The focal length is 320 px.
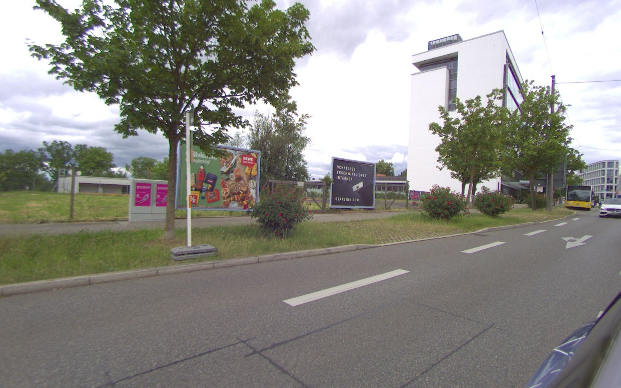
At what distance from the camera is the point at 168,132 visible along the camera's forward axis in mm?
8350

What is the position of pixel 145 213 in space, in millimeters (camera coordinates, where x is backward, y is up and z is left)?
(-11953, -826, 5998)

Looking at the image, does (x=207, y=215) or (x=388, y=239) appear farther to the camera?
(x=207, y=215)

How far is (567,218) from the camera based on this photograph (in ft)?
67.4

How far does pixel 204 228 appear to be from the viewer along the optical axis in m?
9.71

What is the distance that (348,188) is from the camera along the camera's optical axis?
19103 millimetres

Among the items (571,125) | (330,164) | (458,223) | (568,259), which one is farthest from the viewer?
(571,125)

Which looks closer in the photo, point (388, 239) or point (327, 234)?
point (327, 234)

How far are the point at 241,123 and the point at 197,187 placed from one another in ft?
17.1

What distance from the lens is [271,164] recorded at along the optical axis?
1597 inches

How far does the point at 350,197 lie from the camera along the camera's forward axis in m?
19.2

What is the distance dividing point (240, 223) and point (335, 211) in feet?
26.4

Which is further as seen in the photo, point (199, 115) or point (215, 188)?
point (215, 188)

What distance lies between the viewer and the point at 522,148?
2528 cm

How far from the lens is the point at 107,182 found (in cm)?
4497

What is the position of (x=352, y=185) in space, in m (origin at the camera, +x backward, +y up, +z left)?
(-19.27, 0.30, -2.77)

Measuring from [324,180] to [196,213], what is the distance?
718cm

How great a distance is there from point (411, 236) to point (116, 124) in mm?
9039

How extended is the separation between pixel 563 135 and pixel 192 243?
86.0ft

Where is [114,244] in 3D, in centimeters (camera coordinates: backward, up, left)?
(-730, -118, 435)

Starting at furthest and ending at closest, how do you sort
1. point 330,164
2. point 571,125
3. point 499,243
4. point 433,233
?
point 571,125, point 330,164, point 433,233, point 499,243

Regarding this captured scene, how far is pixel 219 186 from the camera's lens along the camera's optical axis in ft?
47.2

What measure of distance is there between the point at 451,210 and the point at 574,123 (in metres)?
17.8
